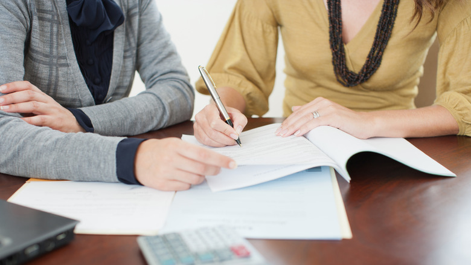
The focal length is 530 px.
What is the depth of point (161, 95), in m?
1.00
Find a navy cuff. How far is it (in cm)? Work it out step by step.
Position in the image: (127, 160)
Edges: (125, 183), (128, 138)
Size in pixels = sqrt((128 - 125)^2 + (183 - 138)^2) = 45 px
Physical size: about 5.9 cm
Depth = focal length * physical size / size in pixels = 530 * 5.9 / 45 = 69.5 cm
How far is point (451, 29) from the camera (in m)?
1.01
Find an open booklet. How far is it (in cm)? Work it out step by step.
Position in the image: (307, 155)
Edges: (182, 138), (454, 174)
Size in pixels = sqrt((454 - 182)^2 + (174 - 138)^2) = 274 px
Physical size: about 38.6 cm
Depth = focal length * physical size / size in pixels = 530 * 38.6 / 274 = 74.7 cm
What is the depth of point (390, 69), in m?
1.09
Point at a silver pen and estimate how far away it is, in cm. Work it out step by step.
Position in the image: (216, 97)
Edges: (200, 65), (241, 146)
Size in pixels = sqrt((241 - 200)^2 + (146 - 65)^2) = 91 px
Physical size: about 14.7 cm
Depth = focal length * physical size / size in pixels = 530 * 14.7 / 91 = 85.6 cm
